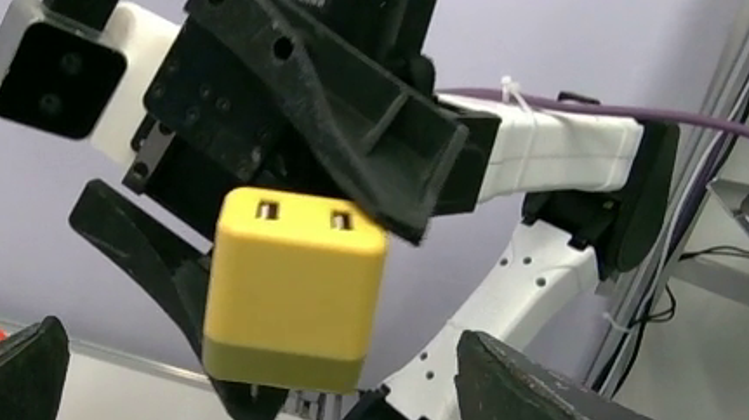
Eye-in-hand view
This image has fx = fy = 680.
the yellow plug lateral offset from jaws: 0.8 cm right
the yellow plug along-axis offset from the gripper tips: 1.8 cm
